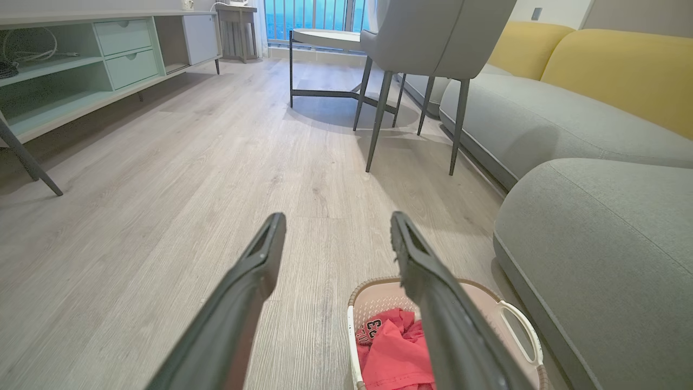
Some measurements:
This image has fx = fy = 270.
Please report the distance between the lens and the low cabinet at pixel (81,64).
about 105.7 cm
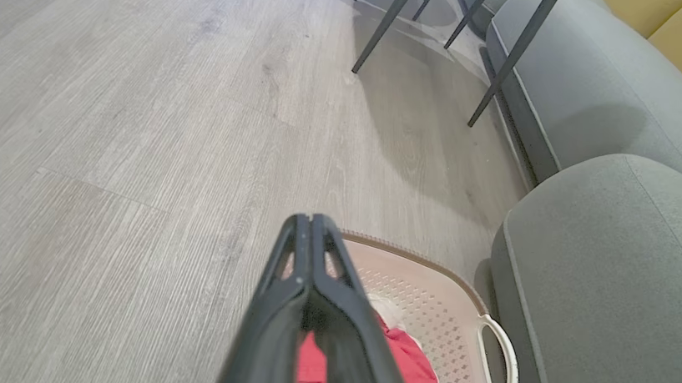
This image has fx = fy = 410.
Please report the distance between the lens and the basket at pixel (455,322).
about 55.3 cm
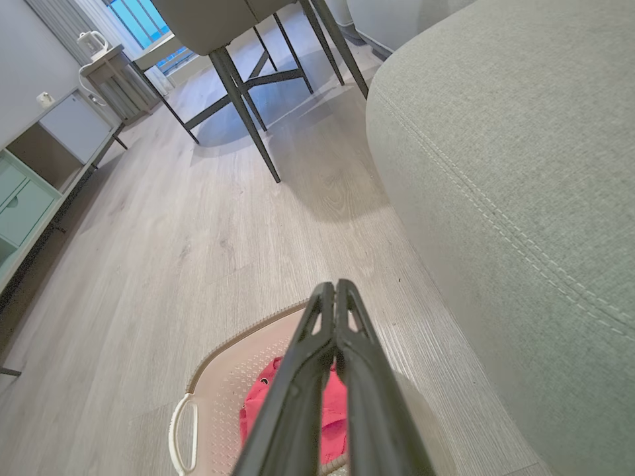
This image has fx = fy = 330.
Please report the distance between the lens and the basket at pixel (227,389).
about 52.3 cm
